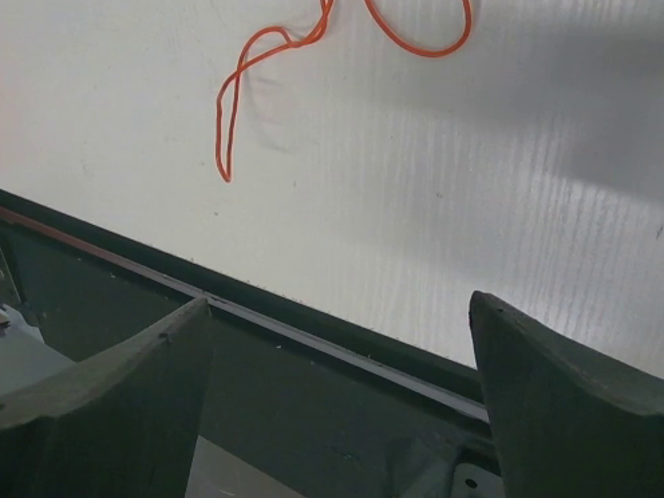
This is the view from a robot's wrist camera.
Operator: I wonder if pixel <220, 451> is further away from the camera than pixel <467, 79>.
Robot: Yes.
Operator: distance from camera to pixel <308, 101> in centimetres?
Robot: 22.6
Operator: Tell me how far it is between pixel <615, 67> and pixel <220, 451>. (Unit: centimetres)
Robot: 37.6
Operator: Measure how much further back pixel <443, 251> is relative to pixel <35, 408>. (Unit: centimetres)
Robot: 14.7
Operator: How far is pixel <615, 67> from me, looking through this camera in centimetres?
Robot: 15.8
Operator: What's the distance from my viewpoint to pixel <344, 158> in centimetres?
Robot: 22.9
